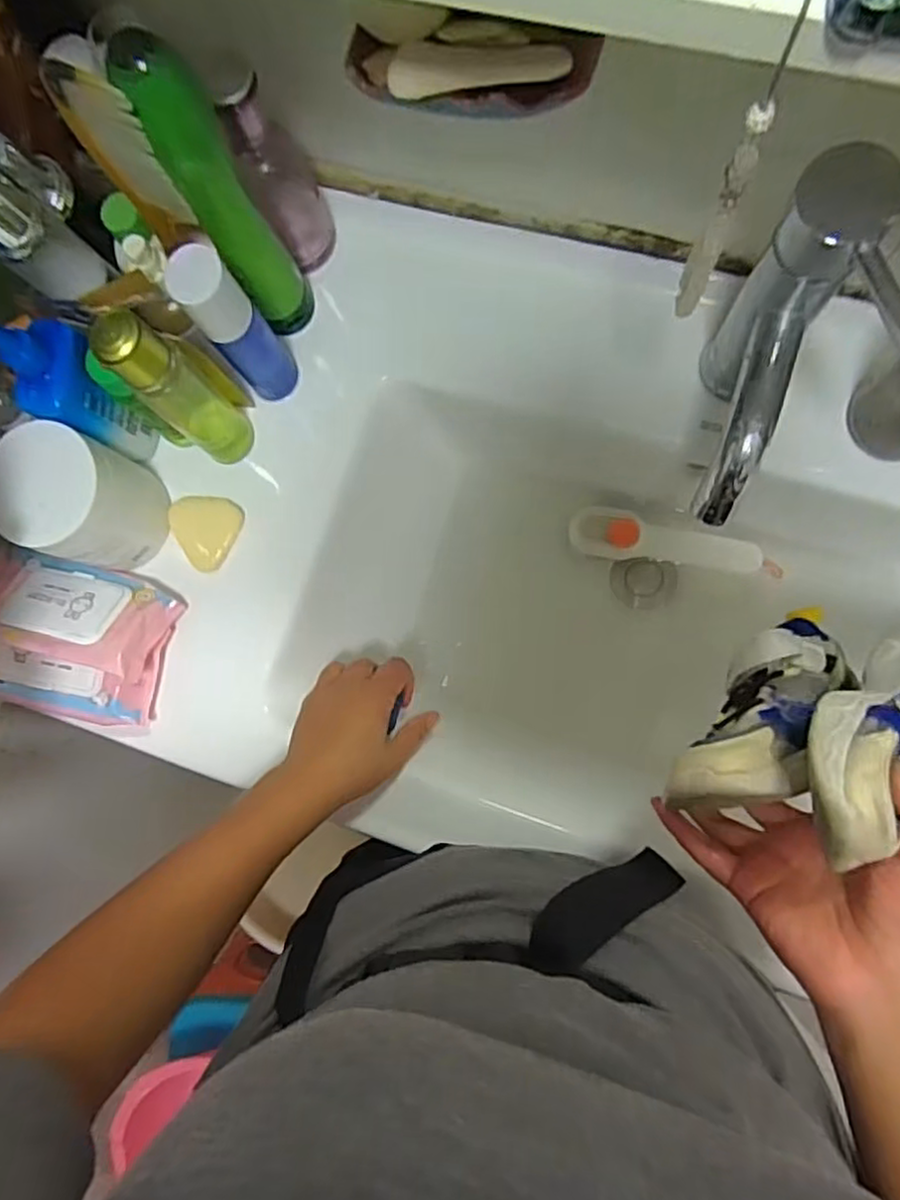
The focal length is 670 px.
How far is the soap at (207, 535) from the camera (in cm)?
55.3
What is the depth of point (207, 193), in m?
0.42
